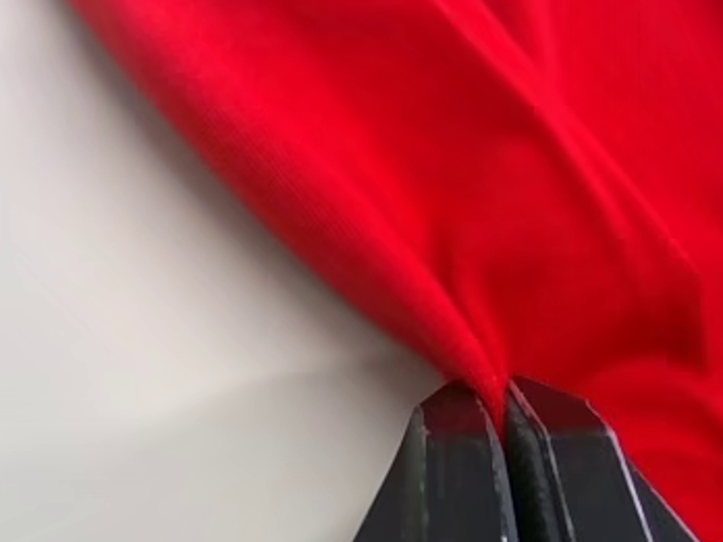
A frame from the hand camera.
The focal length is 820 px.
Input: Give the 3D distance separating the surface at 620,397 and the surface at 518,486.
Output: 2.9 centimetres
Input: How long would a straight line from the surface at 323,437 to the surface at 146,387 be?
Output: 2.2 centimetres
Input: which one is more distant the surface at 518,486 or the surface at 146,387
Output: The surface at 146,387
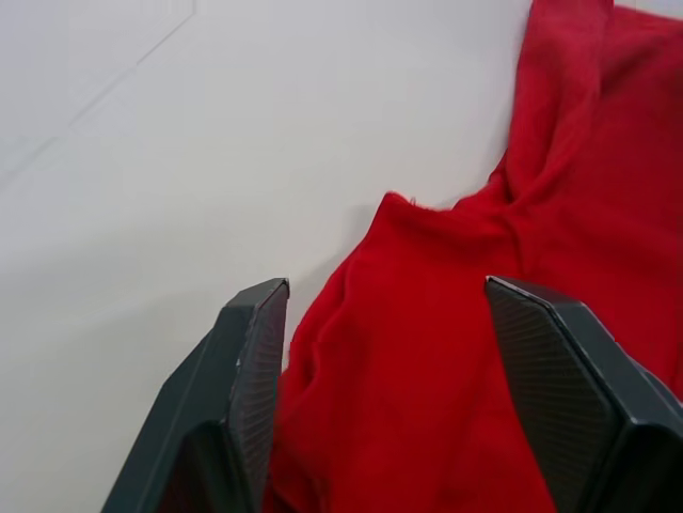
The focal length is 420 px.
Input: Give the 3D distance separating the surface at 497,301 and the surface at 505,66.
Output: 22.1 centimetres
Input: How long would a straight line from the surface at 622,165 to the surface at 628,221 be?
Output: 3.5 centimetres
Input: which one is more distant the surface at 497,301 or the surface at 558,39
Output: The surface at 558,39
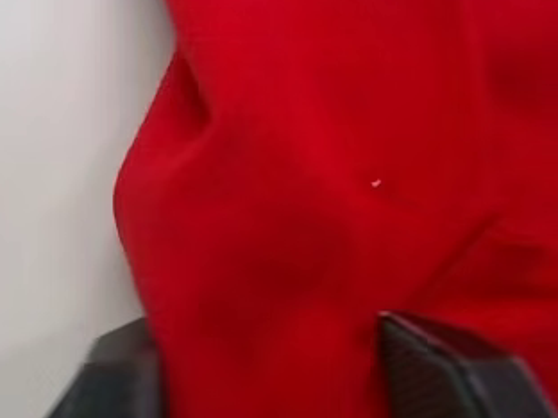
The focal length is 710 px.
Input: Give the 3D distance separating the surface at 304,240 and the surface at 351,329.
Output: 1.3 centimetres
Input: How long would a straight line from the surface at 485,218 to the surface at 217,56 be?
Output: 4.4 centimetres
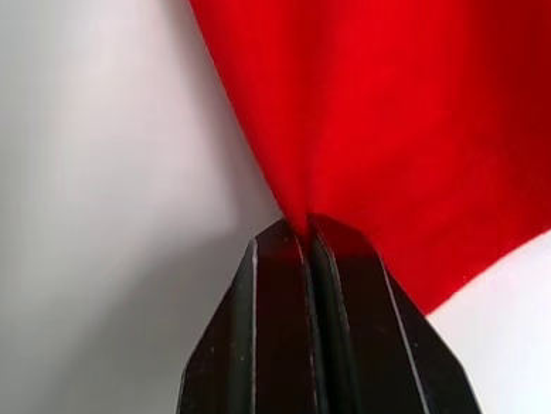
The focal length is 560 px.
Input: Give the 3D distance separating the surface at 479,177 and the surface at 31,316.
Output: 8.4 centimetres
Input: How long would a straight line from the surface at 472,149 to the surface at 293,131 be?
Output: 3.8 centimetres
